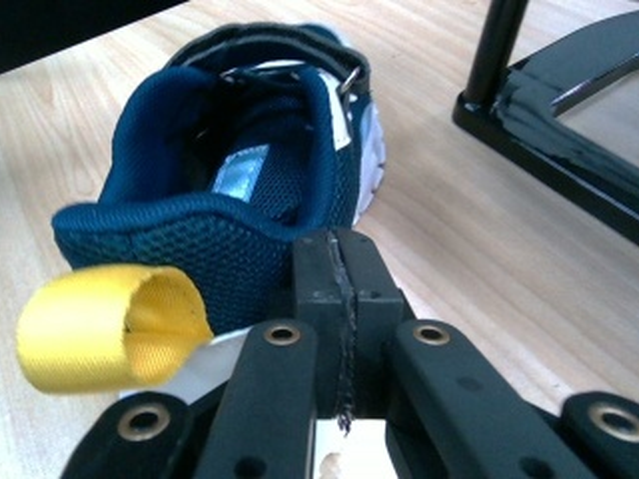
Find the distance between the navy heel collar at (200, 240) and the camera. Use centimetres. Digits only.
9.3
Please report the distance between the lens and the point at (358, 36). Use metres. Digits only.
0.308
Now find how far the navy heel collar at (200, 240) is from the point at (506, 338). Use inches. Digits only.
5.1
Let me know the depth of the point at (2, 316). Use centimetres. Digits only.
18.5
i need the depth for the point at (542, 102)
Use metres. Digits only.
0.236
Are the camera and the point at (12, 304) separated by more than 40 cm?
Nope.
